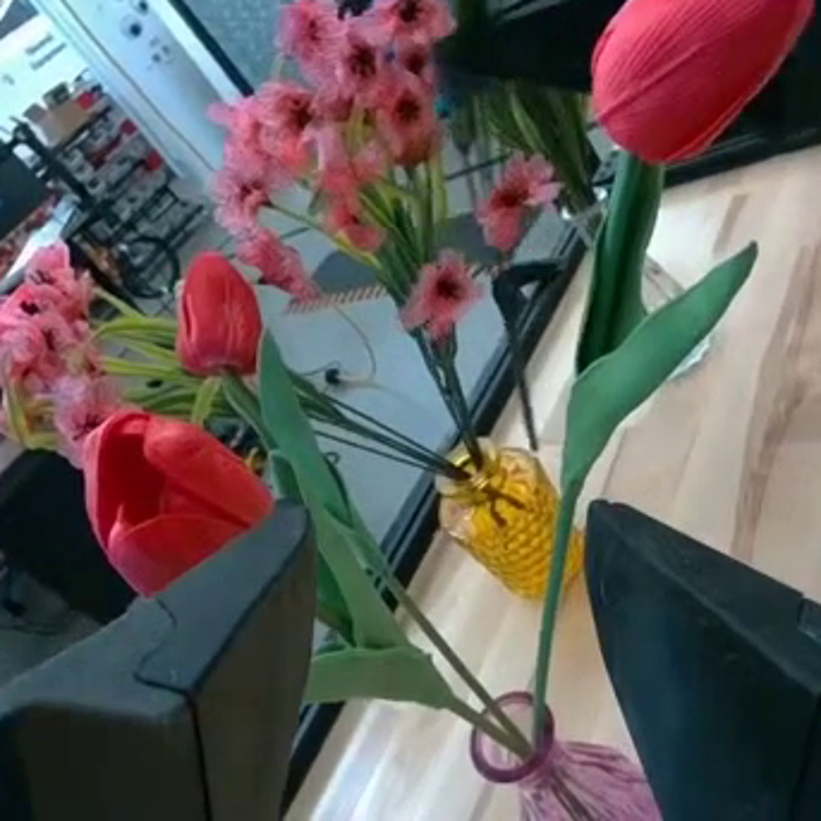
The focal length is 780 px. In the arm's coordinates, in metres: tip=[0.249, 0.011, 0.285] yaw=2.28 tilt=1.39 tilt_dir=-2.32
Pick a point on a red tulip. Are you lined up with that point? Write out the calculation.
Red tulip: pixel (175, 494)
Spot straight below the gripper: below the picture
Gap right in the picture ≈ -0.043 m
Gap up in the picture ≈ 0.019 m
Picture right, in the arm's axes = (cos(yaw), sin(yaw)) = (cos(2.28), sin(2.28)) = (-0.651, 0.759)
Picture up, in the arm's axes = (-sin(yaw), cos(yaw)) = (-0.759, -0.651)
Move = gap right × picture right + gap up × picture up = -0.043 × (-0.651, 0.759) + 0.019 × (-0.759, -0.651) = (0.014, -0.045) m
Goal = tip + move = (0.249, 0.011) + (0.014, -0.045) = (0.263, -0.034) m
Length of the move = √(0.014² + (-0.045)²) = 0.047 m
Lined up (within 0.02 m)? 0.047 ≥ 0.02, so no
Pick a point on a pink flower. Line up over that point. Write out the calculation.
Pink flower: pixel (441, 295)
Spot straight below the gripper: below the picture
Gap right in the picture ≈ -0.016 m
Gap up in the picture ≈ 0.185 m
Picture right, in the arm's axes = (cos(yaw), sin(yaw)) = (cos(2.28), sin(2.28)) = (-0.651, 0.759)
Picture up, in the arm's axes = (-sin(yaw), cos(yaw)) = (-0.759, -0.651)
Move = gap right × picture right + gap up × picture up = -0.016 × (-0.651, 0.759) + 0.185 × (-0.759, -0.651) = (-0.130, -0.133) m
Goal = tip + move = (0.249, 0.011) + (-0.130, -0.133) = (0.119, -0.122) m
Length of the move = √((-0.130)² + (-0.133)²) = 0.186 m
Lined up to begin with (within 0.02 m)? 0.186 ≥ 0.02, so no
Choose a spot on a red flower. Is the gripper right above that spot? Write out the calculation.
Red flower: pixel (219, 305)
Spot straight below the gripper: below the picture
Gap right in the picture ≈ -0.081 m
Gap up in the picture ≈ 0.164 m
Picture right, in the arm's axes = (cos(yaw), sin(yaw)) = (cos(2.28), sin(2.28)) = (-0.651, 0.759)
Picture up, in the arm's axes = (-sin(yaw), cos(yaw)) = (-0.759, -0.651)
Move = gap right × picture right + gap up × picture up = -0.081 × (-0.651, 0.759) + 0.164 × (-0.759, -0.651) = (-0.072, -0.168) m
Goal = tip + move = (0.249, 0.011) + (-0.072, -0.168) = (0.177, -0.157) m
Length of the move = √((-0.072)² + (-0.168)²) = 0.183 m
Lined up (within 0.02 m)? 0.183 ≥ 0.02, so no
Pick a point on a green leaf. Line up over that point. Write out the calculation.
Green leaf: pixel (393, 676)
Spot straight below the gripper: below the picture
Gap right in the picture ≈ -0.057 m
Gap up in the picture ≈ 0.052 m
Picture right, in the arm's axes = (cos(yaw), sin(yaw)) = (cos(2.28), sin(2.28)) = (-0.651, 0.759)
Picture up, in the arm's axes = (-sin(yaw), cos(yaw)) = (-0.759, -0.651)
Move = gap right × picture right + gap up × picture up = -0.057 × (-0.651, 0.759) + 0.052 × (-0.759, -0.651) = (-0.002, -0.077) m
Goal = tip + move = (0.249, 0.011) + (-0.002, -0.077) = (0.247, -0.066) m
Length of the move = √((-0.002)² + (-0.077)²) = 0.077 m
Lined up to begin with (within 0.02 m)? 0.077 ≥ 0.02, so no
